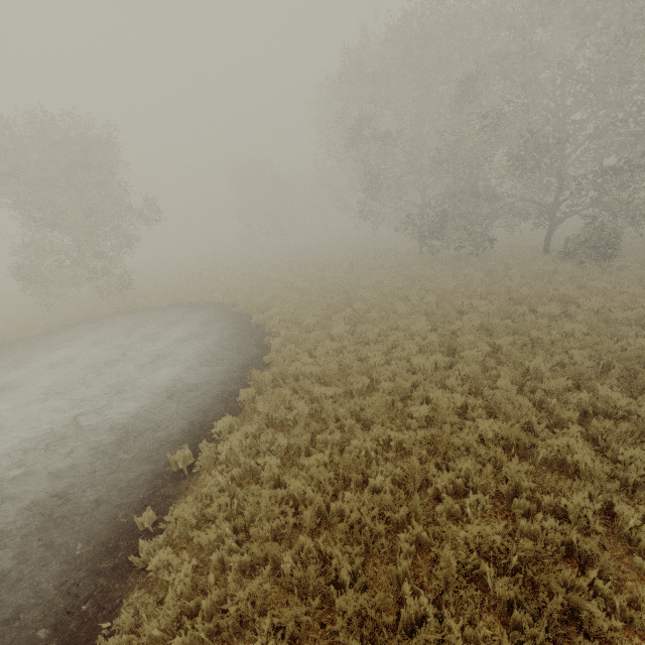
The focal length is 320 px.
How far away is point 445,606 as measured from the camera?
398cm

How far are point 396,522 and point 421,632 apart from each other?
1.48 m

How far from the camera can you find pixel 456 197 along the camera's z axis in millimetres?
23516

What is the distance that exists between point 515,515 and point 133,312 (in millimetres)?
21316

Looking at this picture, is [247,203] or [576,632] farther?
[247,203]

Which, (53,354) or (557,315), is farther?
(53,354)

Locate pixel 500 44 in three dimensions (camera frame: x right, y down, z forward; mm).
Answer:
(9523, -14865, 17266)

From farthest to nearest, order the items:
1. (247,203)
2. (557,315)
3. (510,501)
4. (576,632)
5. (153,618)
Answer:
1. (247,203)
2. (557,315)
3. (510,501)
4. (153,618)
5. (576,632)

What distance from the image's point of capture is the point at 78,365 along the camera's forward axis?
42.7ft

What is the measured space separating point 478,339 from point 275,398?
663 cm

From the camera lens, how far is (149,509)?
5.64m

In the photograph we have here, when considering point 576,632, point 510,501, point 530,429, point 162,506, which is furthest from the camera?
point 530,429

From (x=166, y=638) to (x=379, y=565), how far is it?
271 centimetres

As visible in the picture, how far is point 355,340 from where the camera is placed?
11484 millimetres

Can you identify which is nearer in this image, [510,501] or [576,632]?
[576,632]

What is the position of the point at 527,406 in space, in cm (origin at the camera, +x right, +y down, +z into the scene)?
(460, 189, 723)

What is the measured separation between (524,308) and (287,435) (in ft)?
34.4

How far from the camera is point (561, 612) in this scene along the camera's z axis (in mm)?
3521

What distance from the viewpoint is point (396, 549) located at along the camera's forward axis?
15.3ft

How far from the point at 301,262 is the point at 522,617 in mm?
28597

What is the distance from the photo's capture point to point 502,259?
2047 centimetres

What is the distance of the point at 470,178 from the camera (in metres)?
20.8
